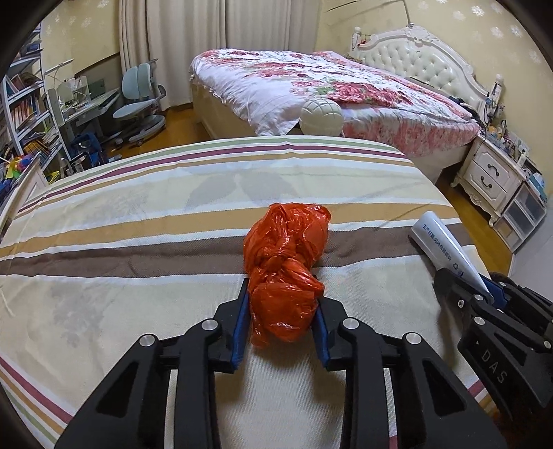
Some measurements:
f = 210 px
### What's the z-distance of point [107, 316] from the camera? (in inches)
4.0 inches

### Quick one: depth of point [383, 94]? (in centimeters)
52.5 centimeters

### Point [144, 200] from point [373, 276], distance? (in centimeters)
20.7 centimeters

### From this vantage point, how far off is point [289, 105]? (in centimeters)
39.9 centimeters

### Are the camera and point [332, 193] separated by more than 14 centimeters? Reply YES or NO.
YES

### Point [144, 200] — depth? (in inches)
6.9 inches

